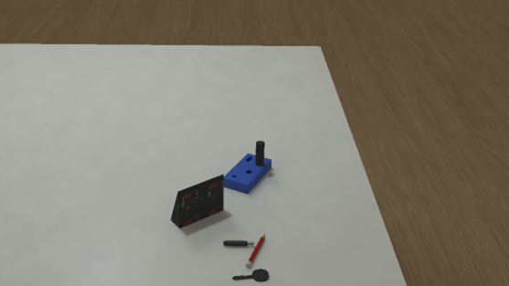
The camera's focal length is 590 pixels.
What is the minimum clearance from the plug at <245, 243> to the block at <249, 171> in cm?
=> Roughly 15 centimetres.
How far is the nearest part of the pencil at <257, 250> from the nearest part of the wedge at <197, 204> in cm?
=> Roughly 10 centimetres.
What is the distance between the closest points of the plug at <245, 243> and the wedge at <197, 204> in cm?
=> Roughly 8 centimetres.
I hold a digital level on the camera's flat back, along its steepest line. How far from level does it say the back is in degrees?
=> Roughly 61 degrees.
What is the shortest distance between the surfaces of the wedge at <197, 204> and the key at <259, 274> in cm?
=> Roughly 16 centimetres.
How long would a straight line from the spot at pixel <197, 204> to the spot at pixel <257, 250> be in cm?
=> Roughly 14 centimetres.
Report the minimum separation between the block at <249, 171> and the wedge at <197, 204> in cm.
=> Roughly 5 centimetres.
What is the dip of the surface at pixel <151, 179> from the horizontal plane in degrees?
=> Roughly 0 degrees.
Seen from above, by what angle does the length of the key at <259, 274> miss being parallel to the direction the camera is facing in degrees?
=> Roughly 78 degrees.
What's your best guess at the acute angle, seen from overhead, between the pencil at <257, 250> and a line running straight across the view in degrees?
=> Roughly 71 degrees.
